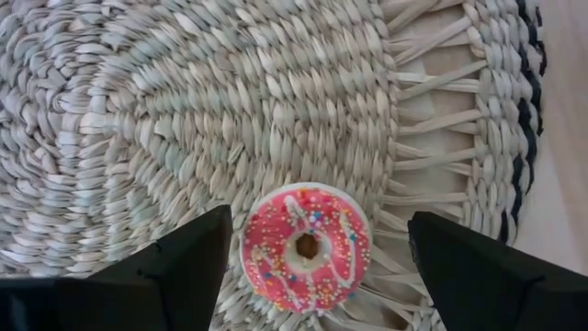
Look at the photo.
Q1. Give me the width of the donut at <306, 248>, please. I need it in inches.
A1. roughly 1.8 inches

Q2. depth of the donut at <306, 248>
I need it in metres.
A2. roughly 0.109 metres

